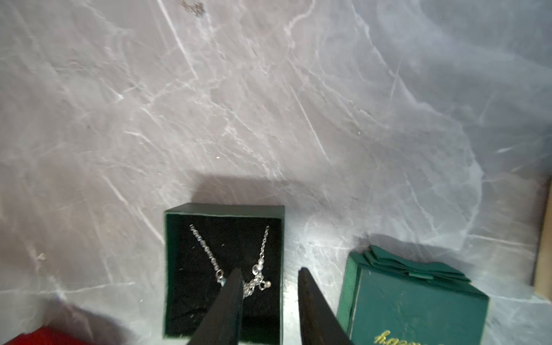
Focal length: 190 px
**Question:** How far is the lid from the fingertips along the camera's axes (x right, y down, z forward)? Express x, y, z in millimetres as the signed offset from the fingertips to it.
**Answer:** [100, 36, 36]

